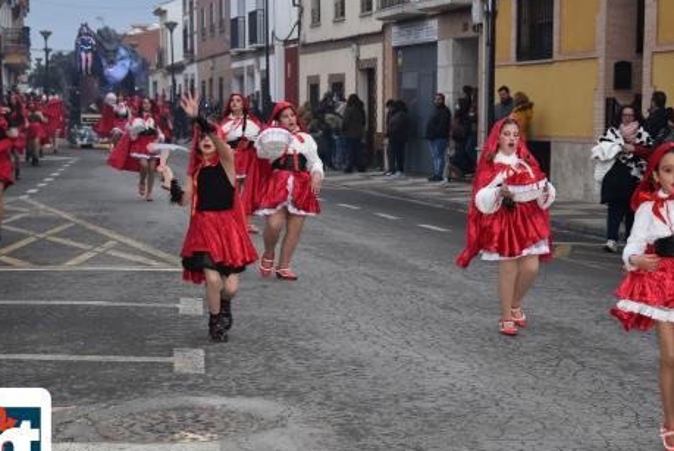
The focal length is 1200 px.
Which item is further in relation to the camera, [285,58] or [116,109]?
[285,58]

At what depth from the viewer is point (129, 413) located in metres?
5.97

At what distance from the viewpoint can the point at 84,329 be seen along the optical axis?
8305 millimetres

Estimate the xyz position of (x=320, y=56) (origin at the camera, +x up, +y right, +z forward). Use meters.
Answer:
(5.14, -0.49, 36.66)

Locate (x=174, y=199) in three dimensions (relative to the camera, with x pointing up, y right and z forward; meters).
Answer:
(0.17, -1.07, 7.93)

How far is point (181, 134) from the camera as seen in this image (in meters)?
54.5

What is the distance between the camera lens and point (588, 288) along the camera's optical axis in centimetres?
1048

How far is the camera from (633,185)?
12863 millimetres

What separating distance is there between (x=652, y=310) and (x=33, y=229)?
421 inches

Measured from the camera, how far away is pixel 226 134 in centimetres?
1296

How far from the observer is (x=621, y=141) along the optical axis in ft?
42.4

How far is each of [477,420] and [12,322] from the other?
406 centimetres

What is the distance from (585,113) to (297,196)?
11362 millimetres

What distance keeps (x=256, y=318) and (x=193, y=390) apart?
7.69 feet

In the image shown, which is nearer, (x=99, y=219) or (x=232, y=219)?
(x=232, y=219)

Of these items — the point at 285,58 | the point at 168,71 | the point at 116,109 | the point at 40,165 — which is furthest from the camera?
the point at 168,71

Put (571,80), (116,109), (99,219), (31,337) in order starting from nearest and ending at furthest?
1. (31,337)
2. (99,219)
3. (571,80)
4. (116,109)

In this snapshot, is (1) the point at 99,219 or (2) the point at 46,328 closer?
(2) the point at 46,328

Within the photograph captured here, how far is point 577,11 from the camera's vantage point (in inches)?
843

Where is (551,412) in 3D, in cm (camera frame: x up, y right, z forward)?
(-94, 108, 604)

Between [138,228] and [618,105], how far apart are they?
29.1 ft

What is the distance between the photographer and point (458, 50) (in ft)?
87.9

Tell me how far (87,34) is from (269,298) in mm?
37668
